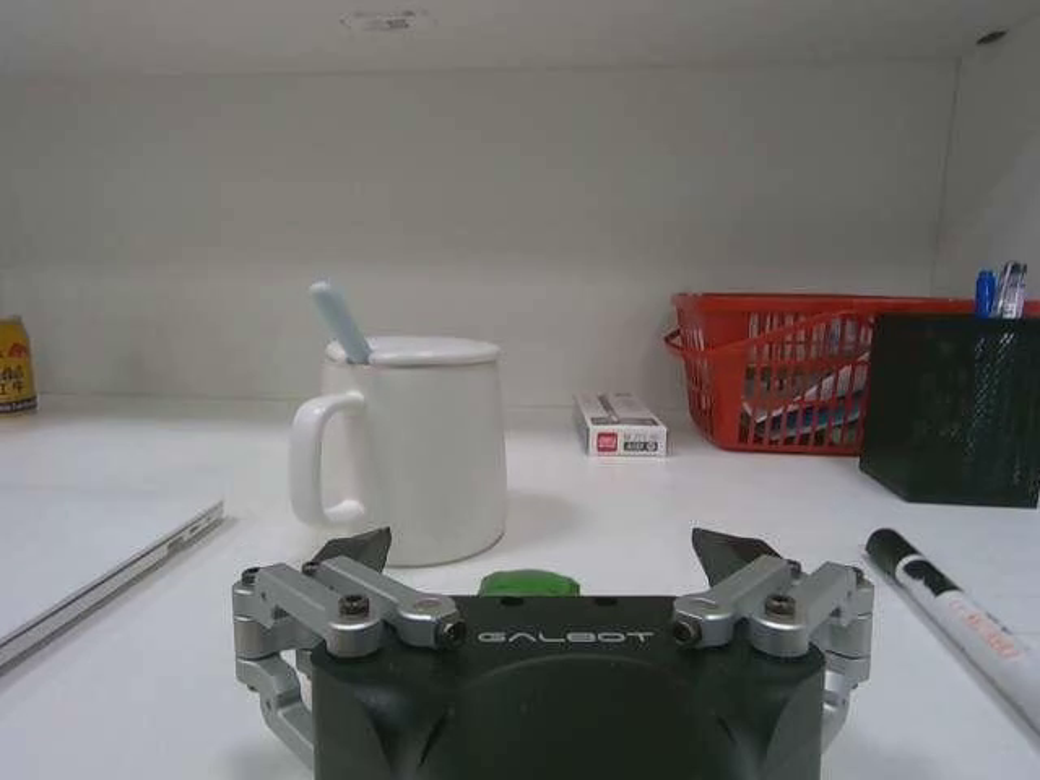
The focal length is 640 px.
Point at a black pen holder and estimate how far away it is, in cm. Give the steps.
Location: (951, 437)
Edges: (948, 502), (956, 315)
Apparent span = √((956 - 948)² + (502 - 315)²) = 187 px
Real span ≈ 11.2 cm
Distance = focal length × real span / apparent span = 640 × 11.2 / 187 = 38.3 cm
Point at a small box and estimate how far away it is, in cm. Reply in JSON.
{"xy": [623, 431], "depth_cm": 48.4}
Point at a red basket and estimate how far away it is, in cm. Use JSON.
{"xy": [777, 364], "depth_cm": 46.6}
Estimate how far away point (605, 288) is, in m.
0.63
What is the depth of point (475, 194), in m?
0.62
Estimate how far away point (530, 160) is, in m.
0.61
